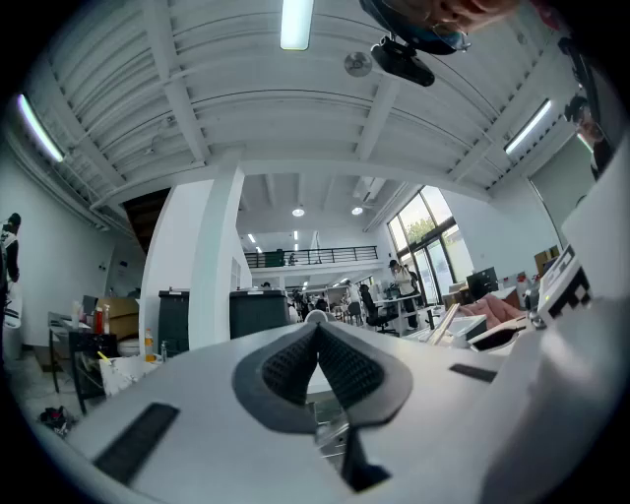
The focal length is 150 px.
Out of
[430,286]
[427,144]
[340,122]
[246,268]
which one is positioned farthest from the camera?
[430,286]

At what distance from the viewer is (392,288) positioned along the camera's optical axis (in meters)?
2.88

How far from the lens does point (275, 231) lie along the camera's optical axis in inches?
242.55

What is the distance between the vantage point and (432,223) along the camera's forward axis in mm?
4451

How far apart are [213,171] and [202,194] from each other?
60.4 centimetres

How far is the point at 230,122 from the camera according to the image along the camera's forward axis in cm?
112.9

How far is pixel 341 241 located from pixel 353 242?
1.931 feet

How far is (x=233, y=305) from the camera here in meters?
1.11

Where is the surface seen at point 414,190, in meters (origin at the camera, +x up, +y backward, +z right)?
(2.354, -4.907, 3.877)

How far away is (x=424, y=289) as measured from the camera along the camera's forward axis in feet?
15.75

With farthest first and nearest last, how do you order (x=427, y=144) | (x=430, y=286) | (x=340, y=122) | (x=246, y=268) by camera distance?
(x=430, y=286), (x=246, y=268), (x=427, y=144), (x=340, y=122)

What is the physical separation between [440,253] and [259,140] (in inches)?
233.96

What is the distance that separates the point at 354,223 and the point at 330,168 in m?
5.33

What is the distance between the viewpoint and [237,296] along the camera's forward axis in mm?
1114

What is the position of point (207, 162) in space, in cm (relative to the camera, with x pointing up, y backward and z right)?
(100.3, -132.3, -122.5)

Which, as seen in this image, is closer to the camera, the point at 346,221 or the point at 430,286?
the point at 430,286

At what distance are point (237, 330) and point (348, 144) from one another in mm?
2258

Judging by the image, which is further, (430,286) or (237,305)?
(430,286)

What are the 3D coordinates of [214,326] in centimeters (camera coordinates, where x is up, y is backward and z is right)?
(-48.2, -78.2, -64.3)

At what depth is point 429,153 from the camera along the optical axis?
5.255 ft

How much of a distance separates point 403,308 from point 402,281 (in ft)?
1.92

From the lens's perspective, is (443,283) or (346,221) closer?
(443,283)

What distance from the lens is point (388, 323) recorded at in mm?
2661
